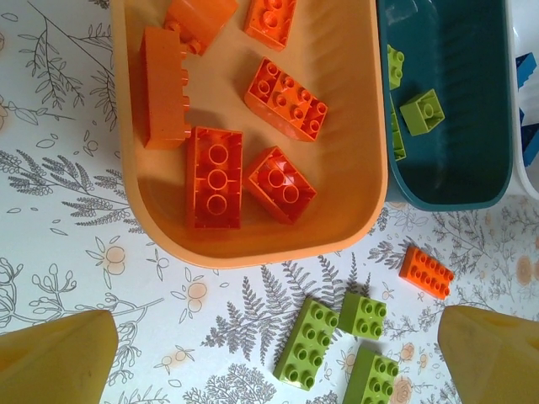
If a banner gradually covered the image from the bottom up, which of the lime green two-by-four brick near <301, 357> or the studs-up orange brick near <422, 269> would be hidden first? Answer: the lime green two-by-four brick
If you swept your gaze across the photo from one side edge to the other, which edge, right or left, should you start from to reach the studs-up orange brick near <422, 269> as late as possible? Answer: left
Which direction, as seen by the camera, would carry the studs-up orange brick near <422, 269> toward the lime green two-by-four brick near <301, 357> rather than away from it: left or right? Answer: left
